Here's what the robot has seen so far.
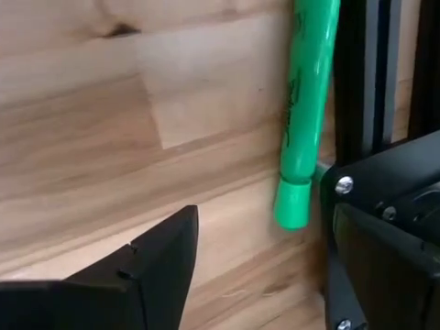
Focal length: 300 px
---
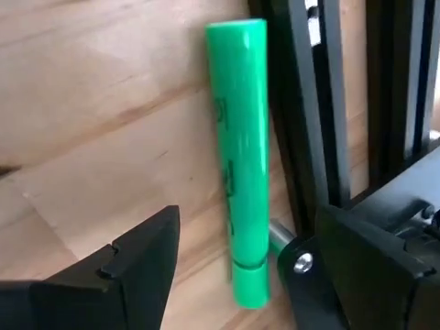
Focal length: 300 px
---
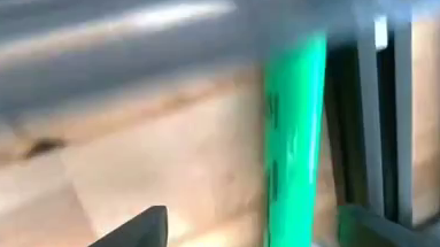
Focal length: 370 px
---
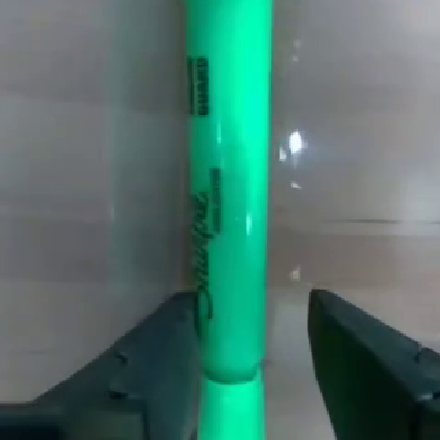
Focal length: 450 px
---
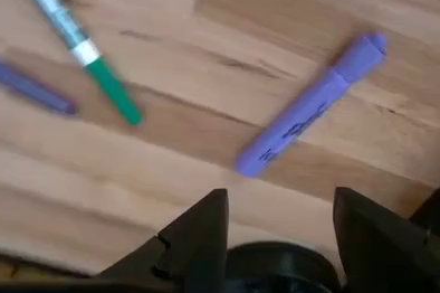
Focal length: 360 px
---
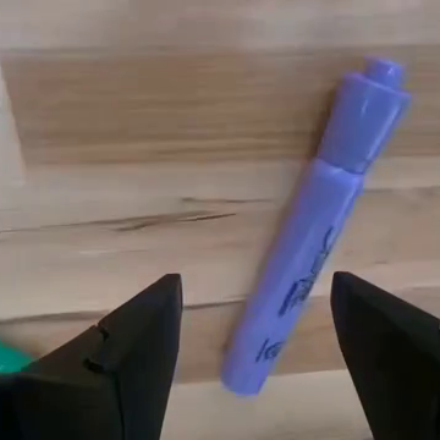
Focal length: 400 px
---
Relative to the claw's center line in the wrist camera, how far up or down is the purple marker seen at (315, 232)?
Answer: 0.008 metres up
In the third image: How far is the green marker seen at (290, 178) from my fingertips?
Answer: 0.019 metres
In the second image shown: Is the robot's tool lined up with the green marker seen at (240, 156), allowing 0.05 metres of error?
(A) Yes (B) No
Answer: A
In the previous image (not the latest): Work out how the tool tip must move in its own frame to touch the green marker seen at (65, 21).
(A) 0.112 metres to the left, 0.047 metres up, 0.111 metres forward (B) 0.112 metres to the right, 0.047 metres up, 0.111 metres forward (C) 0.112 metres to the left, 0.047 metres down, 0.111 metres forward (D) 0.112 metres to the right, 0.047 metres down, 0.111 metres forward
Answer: A
